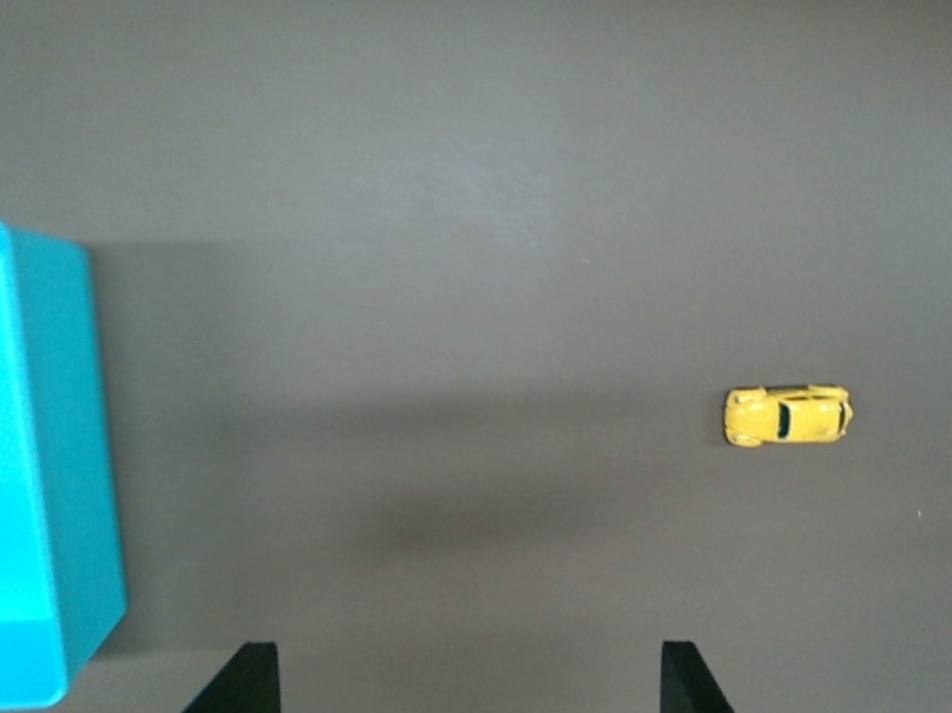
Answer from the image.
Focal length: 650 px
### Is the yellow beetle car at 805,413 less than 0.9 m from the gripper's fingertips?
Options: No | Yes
Yes

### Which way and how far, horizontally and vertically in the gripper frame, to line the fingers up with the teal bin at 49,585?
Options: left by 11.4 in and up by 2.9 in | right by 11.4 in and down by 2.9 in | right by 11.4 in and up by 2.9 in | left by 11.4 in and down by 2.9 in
left by 11.4 in and down by 2.9 in

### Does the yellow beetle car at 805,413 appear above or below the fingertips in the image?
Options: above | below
above

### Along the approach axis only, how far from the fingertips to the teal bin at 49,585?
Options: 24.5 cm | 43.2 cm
24.5 cm

